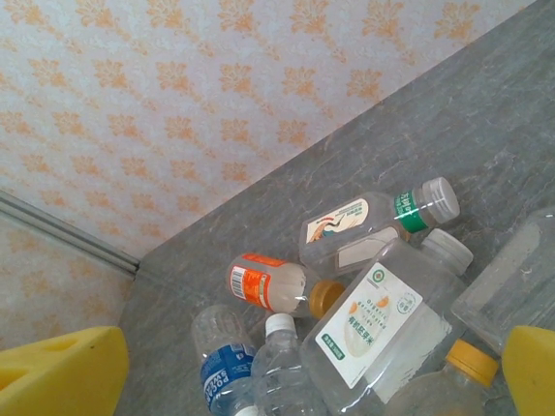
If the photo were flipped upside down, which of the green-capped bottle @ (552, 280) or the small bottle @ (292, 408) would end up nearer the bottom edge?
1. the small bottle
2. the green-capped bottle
2.
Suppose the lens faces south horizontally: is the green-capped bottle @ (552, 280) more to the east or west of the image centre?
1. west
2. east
1.
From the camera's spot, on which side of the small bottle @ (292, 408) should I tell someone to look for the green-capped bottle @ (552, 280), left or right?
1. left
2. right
2.
